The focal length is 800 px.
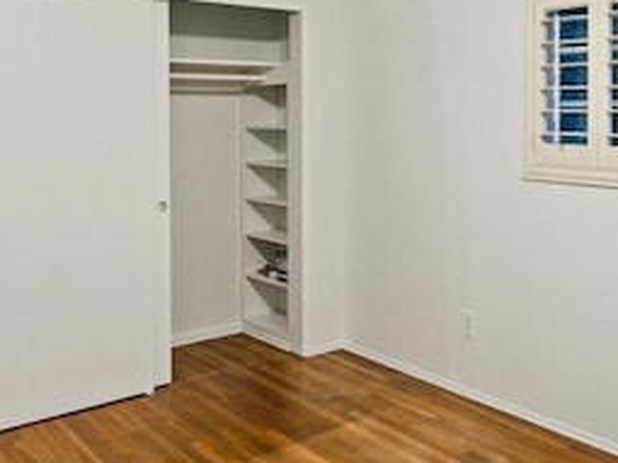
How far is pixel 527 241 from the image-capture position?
375 cm

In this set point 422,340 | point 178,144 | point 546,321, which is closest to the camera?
point 546,321

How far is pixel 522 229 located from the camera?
3.76 m

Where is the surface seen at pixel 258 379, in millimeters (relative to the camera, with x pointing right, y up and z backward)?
(-264, -826, -4591)

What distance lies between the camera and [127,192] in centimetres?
428

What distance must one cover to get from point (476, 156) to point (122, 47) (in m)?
1.87

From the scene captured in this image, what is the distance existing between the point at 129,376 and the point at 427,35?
239 cm

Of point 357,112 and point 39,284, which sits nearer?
point 39,284

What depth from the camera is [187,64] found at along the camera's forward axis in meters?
4.85

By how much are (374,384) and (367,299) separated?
0.63 meters

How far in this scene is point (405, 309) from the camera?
4.58 metres

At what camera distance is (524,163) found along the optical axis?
370cm

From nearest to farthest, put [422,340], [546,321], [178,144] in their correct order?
[546,321] → [422,340] → [178,144]

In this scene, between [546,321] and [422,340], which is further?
[422,340]

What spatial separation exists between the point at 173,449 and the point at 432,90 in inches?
86.8

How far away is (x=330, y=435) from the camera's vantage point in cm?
375

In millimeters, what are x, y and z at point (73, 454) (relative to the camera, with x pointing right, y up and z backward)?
(-1002, -971, -3702)

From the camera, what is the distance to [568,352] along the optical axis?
3569 mm

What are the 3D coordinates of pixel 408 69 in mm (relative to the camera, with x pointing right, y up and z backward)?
(564, 907, -4409)

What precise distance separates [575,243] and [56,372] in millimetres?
2580

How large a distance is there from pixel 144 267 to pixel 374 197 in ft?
4.44

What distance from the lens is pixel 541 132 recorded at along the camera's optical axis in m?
3.61
